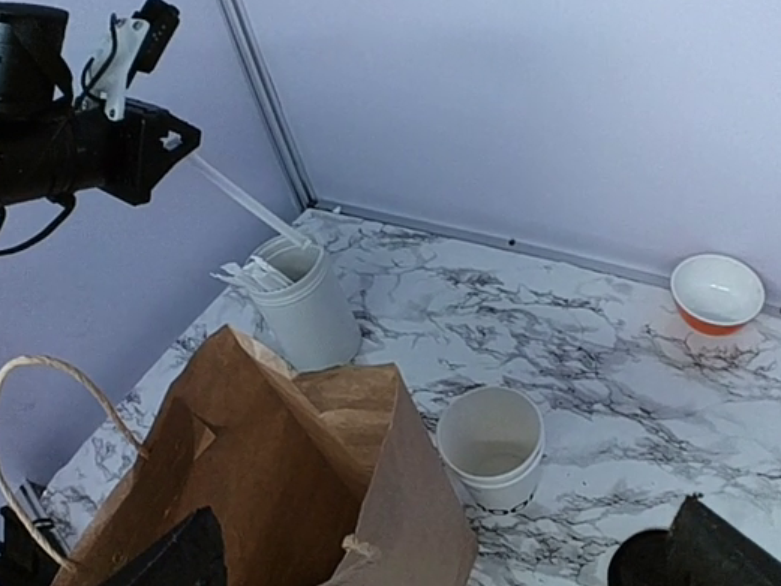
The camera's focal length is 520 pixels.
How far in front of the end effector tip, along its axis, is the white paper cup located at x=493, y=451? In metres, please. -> About 0.278 metres, forward only.
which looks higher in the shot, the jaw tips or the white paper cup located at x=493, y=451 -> The white paper cup located at x=493, y=451 is higher in the shot.
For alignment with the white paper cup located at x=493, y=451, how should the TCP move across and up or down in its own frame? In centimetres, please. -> It's 4.8 centimetres to the right and 24.9 centimetres down.
